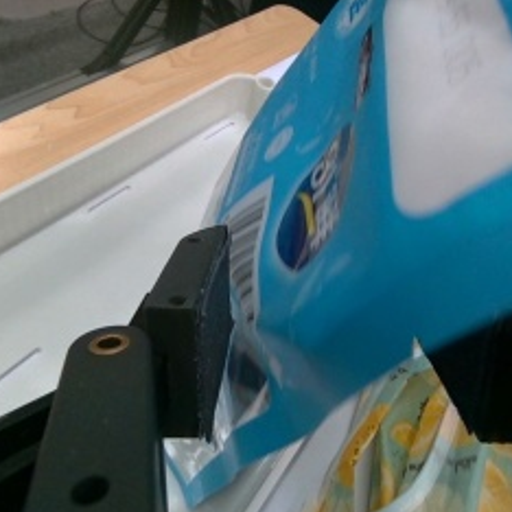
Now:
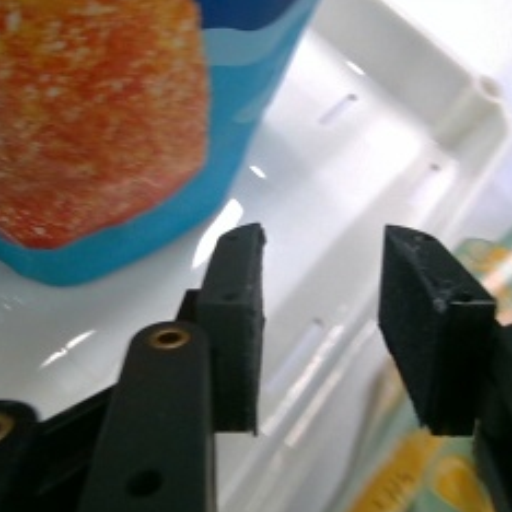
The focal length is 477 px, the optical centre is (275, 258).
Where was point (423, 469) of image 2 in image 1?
[381, 421]
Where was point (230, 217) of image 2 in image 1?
hidden
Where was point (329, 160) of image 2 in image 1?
hidden
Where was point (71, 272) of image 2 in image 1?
hidden
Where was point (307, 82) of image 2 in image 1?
hidden
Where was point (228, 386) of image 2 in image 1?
on the gripper
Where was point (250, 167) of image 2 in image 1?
hidden
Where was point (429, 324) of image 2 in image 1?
on the gripper
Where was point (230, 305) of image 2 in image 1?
on the gripper
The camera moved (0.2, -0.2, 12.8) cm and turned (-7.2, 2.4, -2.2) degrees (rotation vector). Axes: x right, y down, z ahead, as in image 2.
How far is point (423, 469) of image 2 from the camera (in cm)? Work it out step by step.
Match in image 1: (381, 421)
Lens distortion: small
With the camera's turn undone = (381, 421) rotated by (7.2, -2.4, 2.2) degrees = (352, 359)
Parallax in y = 359 - 469 = -110 px
Pixels from centre = 359 - 258 = 101 px
Depth = (focal length * move down - pixels from centre * move ahead) / parallax = (477 * (-0.2) - 101 * 12.8) / (-110) = (-95.4 - 1292.8) / (-110) = -1388.2 / (-110) = 12.6 cm
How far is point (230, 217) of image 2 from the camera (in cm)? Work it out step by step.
Match in image 1: hidden, so can't triangulate
Estimated depth ≈ 18.6 cm
